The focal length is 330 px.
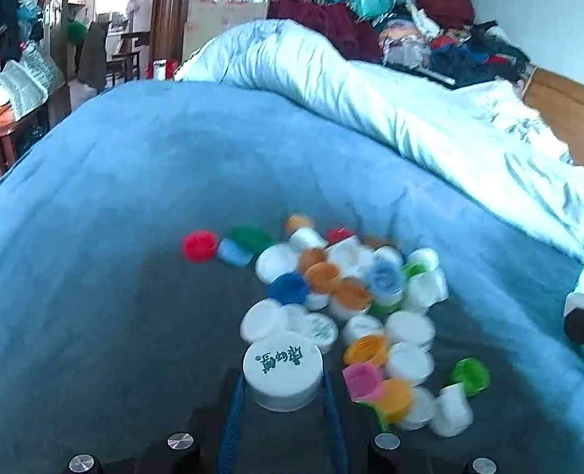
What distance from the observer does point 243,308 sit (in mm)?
221

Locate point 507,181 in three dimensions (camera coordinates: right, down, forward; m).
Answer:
(0.463, -0.141, 0.599)

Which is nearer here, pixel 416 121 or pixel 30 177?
pixel 30 177

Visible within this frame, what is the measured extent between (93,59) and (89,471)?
13.303 feet

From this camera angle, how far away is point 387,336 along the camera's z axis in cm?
20.1

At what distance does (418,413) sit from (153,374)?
0.159 m

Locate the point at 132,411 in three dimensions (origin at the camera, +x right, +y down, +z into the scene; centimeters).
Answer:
(-8.6, 9.1, 14.4)

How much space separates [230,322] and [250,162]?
0.296 meters

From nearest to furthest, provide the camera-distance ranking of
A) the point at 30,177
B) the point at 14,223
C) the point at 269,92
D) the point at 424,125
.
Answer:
1. the point at 14,223
2. the point at 30,177
3. the point at 424,125
4. the point at 269,92

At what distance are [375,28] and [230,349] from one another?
6.382ft

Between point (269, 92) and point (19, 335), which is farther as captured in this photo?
point (269, 92)

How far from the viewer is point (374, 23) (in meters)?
1.554

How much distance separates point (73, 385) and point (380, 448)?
0.569ft

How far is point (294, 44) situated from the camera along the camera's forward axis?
0.881m

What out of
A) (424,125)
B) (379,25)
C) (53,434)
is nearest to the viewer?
(53,434)

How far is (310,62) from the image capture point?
32.86 inches

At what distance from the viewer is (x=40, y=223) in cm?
27.4

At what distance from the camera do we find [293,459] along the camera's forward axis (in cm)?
13.7

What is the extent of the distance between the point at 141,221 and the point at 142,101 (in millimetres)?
574

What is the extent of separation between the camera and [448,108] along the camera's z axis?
0.888 m

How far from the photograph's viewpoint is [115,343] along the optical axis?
17.8 centimetres

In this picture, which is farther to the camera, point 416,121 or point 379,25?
point 379,25

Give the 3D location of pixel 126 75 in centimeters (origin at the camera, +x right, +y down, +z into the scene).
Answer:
(-189.4, -201.5, 324.2)
